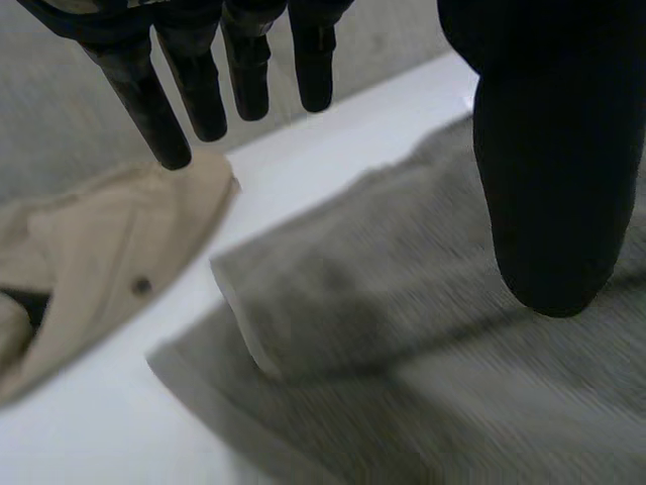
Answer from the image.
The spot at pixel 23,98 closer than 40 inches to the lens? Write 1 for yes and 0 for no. 1
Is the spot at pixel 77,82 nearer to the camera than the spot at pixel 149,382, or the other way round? the spot at pixel 149,382
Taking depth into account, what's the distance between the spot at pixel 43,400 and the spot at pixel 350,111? 22 inches
